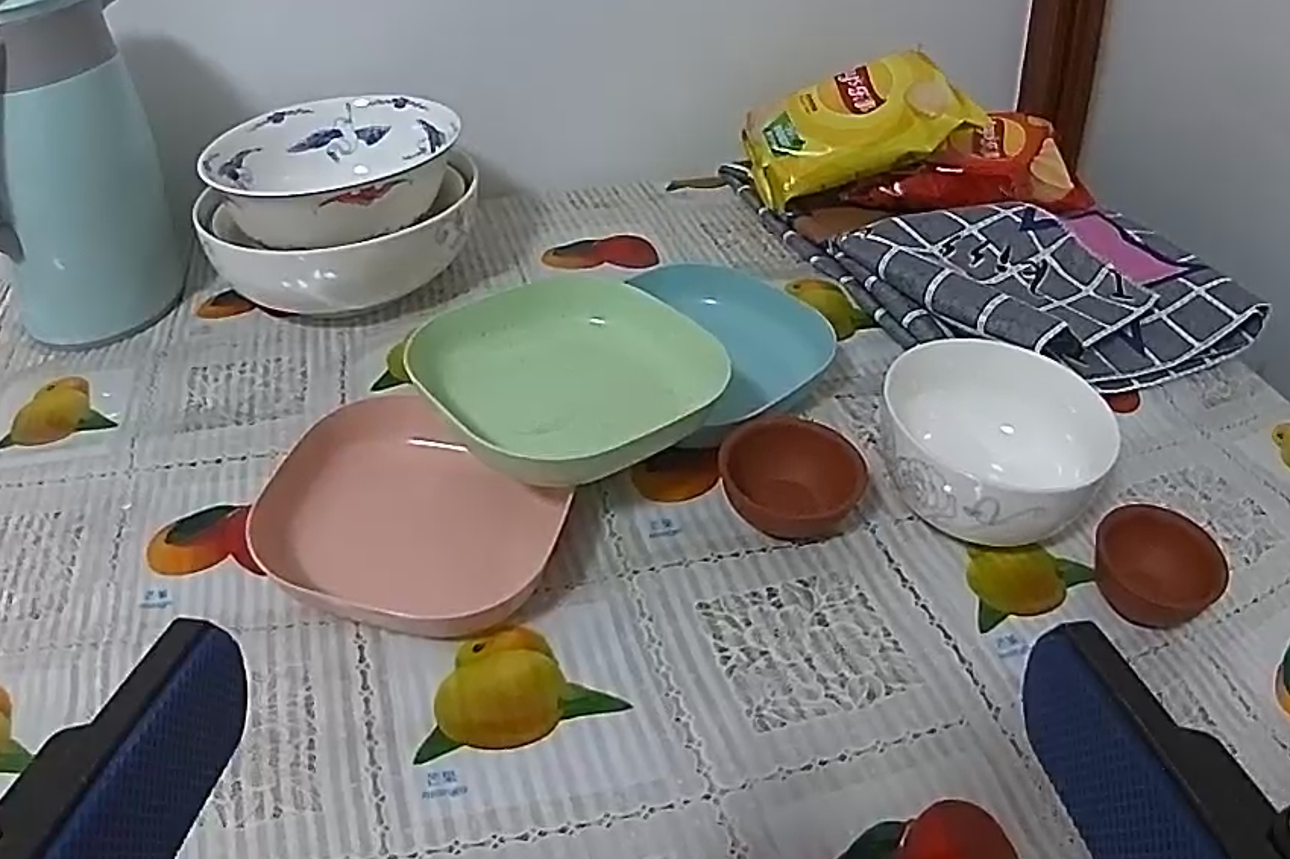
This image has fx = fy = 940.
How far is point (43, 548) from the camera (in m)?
0.401
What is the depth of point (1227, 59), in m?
0.657
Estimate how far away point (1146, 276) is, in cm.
59.4
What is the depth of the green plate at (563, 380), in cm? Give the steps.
Real span ≈ 13.8 cm
Edge pixels: (448, 418), (708, 332)
Span in pixels = √((708 - 448)² + (418 - 332)²) = 274 px
Depth = focal length × real span / span in pixels = 940 × 13.8 / 274 = 47.3 cm
